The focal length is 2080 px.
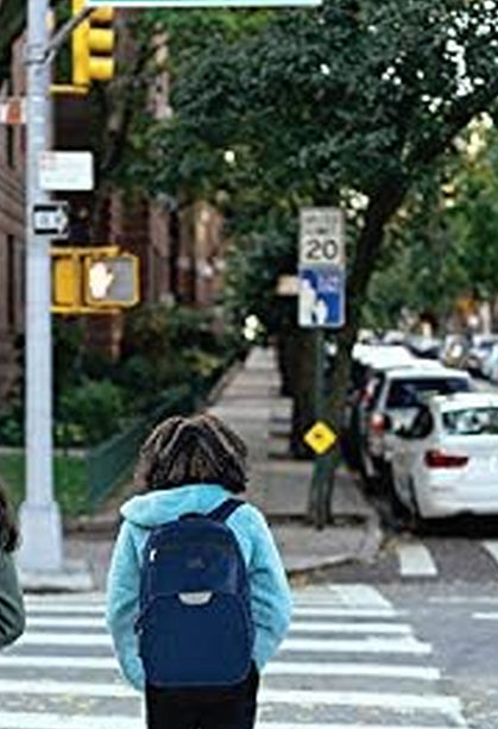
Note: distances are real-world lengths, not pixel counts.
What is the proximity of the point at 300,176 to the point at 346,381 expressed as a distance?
2.85 meters

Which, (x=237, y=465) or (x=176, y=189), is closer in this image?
(x=237, y=465)

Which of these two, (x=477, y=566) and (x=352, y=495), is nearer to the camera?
(x=477, y=566)

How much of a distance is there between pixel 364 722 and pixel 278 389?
59.7 meters

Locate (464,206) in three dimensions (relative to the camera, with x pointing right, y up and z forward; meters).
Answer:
(5.69, 4.18, 55.28)

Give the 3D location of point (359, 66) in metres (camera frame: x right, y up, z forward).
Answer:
(1.13, 3.05, 21.35)

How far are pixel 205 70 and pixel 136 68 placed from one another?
1375 centimetres

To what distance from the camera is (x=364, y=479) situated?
3085 cm

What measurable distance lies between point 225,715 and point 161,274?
200 feet

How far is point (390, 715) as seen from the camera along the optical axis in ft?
35.8

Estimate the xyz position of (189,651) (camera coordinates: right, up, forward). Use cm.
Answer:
(-17, -81, 582)

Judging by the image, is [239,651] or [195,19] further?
[195,19]

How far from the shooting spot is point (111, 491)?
2664 centimetres

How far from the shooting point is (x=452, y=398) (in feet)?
77.6

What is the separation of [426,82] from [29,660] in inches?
400

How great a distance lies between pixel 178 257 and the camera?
77.0 m

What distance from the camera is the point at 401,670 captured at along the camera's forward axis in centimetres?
1269

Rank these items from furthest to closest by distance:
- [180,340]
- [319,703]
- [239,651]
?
[180,340] > [319,703] > [239,651]

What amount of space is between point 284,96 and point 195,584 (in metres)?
17.0

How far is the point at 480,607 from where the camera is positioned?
1659cm

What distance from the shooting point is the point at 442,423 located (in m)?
22.8

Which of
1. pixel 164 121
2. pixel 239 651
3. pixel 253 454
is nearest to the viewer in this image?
pixel 239 651

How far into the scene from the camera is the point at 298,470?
1242 inches
